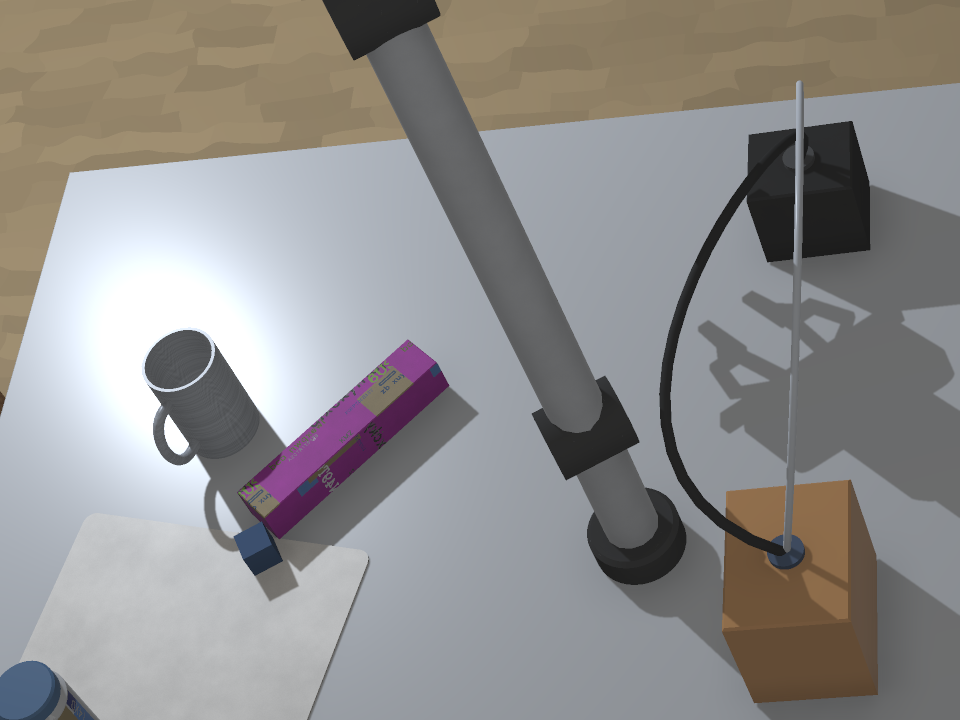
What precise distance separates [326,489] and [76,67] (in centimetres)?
158.9

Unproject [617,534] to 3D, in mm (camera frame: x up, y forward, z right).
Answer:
(-143, 2040, 112)

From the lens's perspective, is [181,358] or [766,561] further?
[181,358]

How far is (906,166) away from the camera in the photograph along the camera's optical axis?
2246mm

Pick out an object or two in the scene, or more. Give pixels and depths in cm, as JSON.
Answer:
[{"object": "cube", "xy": [258, 548], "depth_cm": 217.6}]

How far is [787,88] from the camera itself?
3.20m

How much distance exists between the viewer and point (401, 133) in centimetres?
336.4

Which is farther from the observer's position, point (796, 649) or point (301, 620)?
point (301, 620)

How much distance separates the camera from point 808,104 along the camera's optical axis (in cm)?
232.4

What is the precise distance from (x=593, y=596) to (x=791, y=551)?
0.23 metres

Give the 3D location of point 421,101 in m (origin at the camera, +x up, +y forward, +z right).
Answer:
(0.175, 1.685, -0.039)

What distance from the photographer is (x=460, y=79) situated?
339.0cm

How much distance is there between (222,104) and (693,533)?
5.237 ft

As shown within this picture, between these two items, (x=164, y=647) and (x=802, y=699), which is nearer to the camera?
(x=802, y=699)

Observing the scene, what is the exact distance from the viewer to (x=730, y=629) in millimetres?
1884

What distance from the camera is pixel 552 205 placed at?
7.696 feet

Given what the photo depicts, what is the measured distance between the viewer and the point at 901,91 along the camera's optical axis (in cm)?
229.9

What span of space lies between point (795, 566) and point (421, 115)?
18.63 inches
